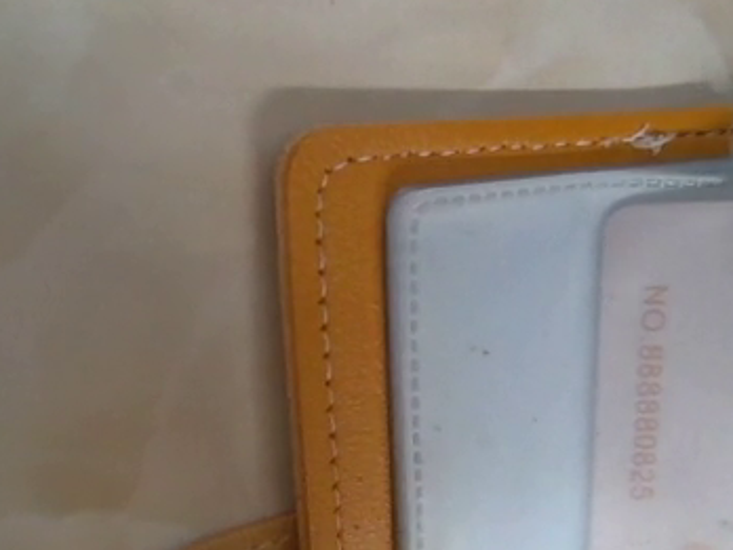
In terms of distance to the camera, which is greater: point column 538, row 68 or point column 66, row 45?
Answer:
point column 538, row 68
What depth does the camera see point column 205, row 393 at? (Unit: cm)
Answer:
8.7
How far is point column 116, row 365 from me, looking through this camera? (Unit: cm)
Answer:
8.2
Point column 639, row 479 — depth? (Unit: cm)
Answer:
10.1
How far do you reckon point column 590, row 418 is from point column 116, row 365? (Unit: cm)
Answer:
5.5
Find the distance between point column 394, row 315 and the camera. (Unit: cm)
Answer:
8.9
